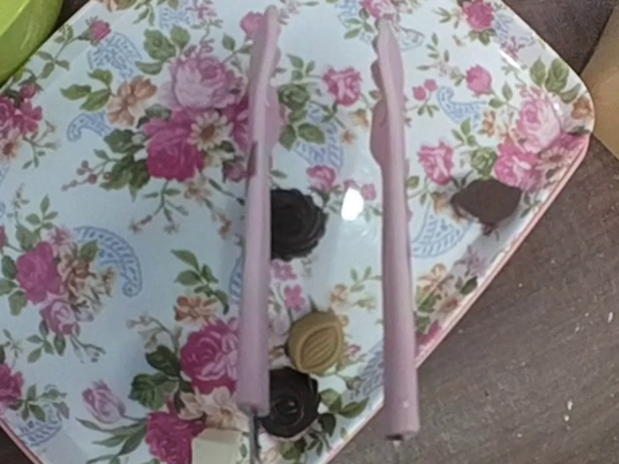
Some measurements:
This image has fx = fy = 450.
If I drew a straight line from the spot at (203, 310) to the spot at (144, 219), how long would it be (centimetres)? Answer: 4.5
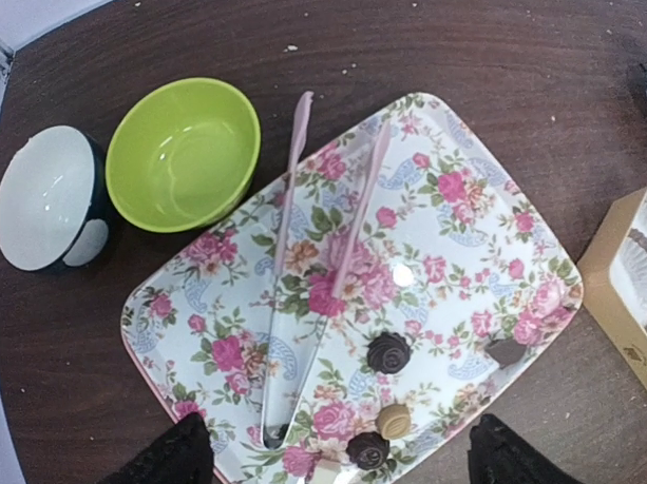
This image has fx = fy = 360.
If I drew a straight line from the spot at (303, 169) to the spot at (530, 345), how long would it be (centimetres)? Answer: 21.0
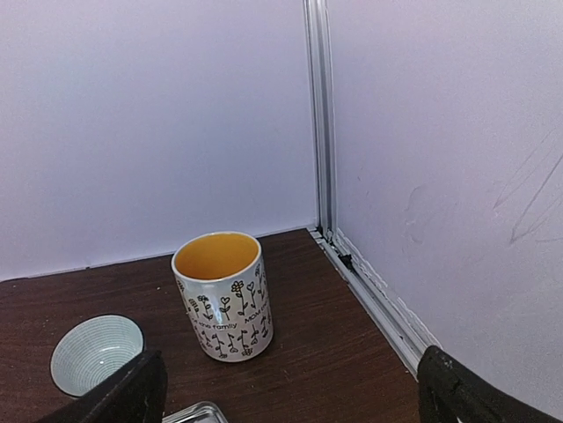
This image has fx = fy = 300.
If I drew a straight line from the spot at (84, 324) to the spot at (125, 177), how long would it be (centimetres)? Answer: 28.1
